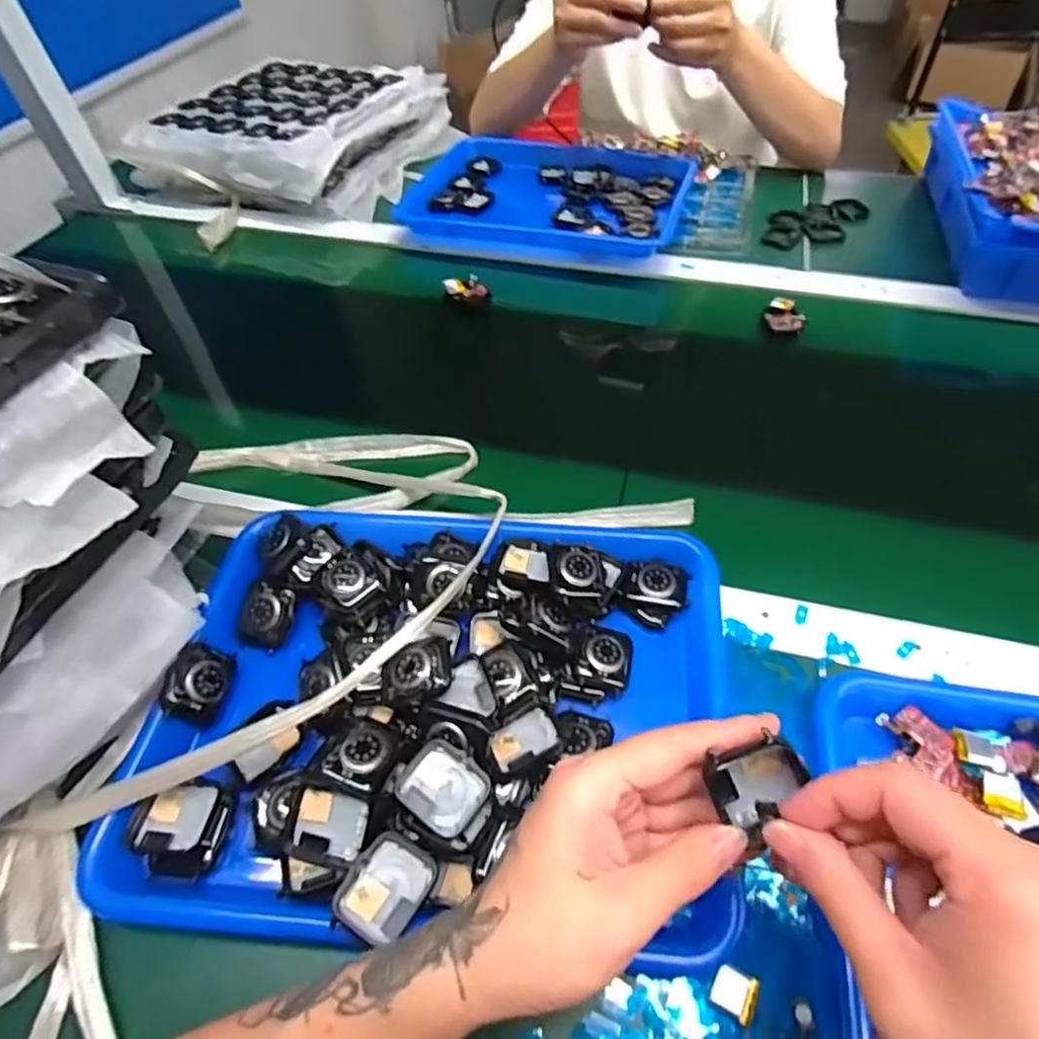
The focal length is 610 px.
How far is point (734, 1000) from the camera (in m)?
0.29
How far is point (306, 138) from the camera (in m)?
0.82
